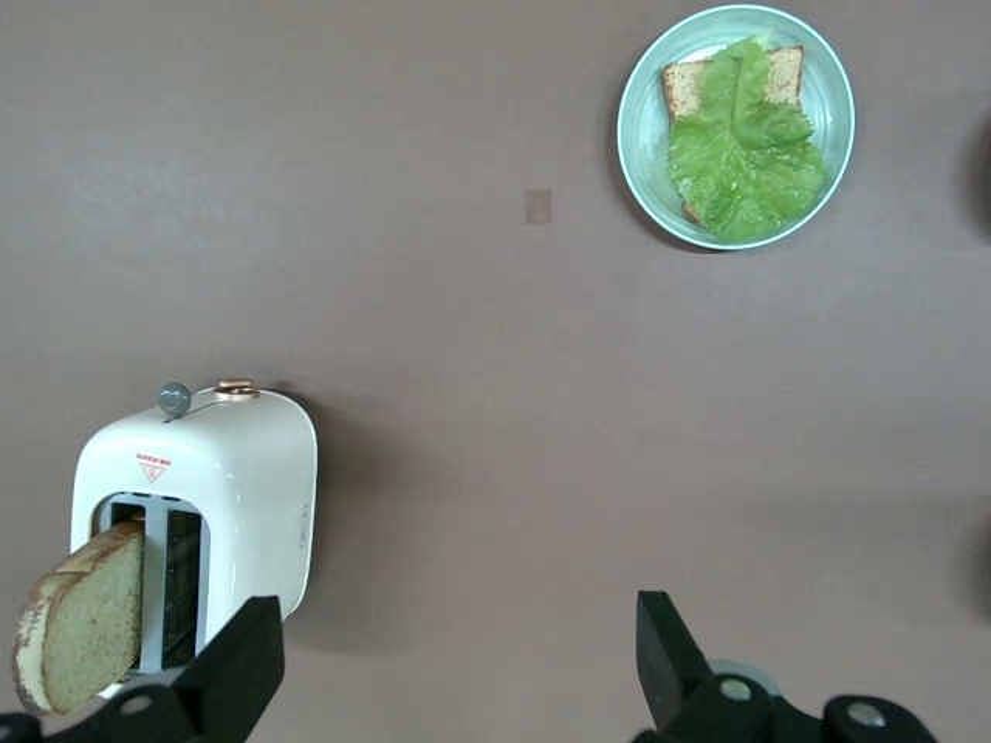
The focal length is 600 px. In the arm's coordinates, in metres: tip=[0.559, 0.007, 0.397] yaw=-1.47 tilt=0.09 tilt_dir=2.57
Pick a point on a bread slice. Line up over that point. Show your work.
Bread slice: pixel (78, 638)
Spot straight below the gripper: (512, 378)
Gap right in the picture ≈ -0.279 m
Gap up in the picture ≈ -0.136 m
Picture right, in the arm's axes = (cos(yaw), sin(yaw)) = (cos(-1.47), sin(-1.47)) = (0.101, -0.995)
Picture up, in the arm's axes = (-sin(yaw), cos(yaw)) = (0.995, 0.101)
Move = gap right × picture right + gap up × picture up = -0.279 × (0.101, -0.995) + (-0.136) × (0.995, 0.101) = (-0.163, 0.264) m
Target = tip + move = (0.559, 0.007) + (-0.163, 0.264) = (0.396, 0.271) m
Distance to move = √((-0.163)² + 0.264²) = 0.310 m
Lined up before moving (within 0.02 m)? 0.310 ≥ 0.02, so no
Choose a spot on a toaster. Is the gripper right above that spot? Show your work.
Toaster: pixel (214, 471)
Spot straight below the gripper: (512, 378)
Gap right in the picture ≈ -0.207 m
Gap up in the picture ≈ -0.039 m
Picture right, in the arm's axes = (cos(yaw), sin(yaw)) = (cos(-1.47), sin(-1.47)) = (0.101, -0.995)
Picture up, in the arm's axes = (-sin(yaw), cos(yaw)) = (0.995, 0.101)
Move = gap right × picture right + gap up × picture up = -0.207 × (0.101, -0.995) + (-0.039) × (0.995, 0.101) = (-0.060, 0.202) m
Target = tip + move = (0.559, 0.007) + (-0.060, 0.202) = (0.499, 0.209) m
Distance to move = √((-0.060)² + 0.202²) = 0.211 m
Lined up (within 0.02 m)? 0.211 ≥ 0.02, so no
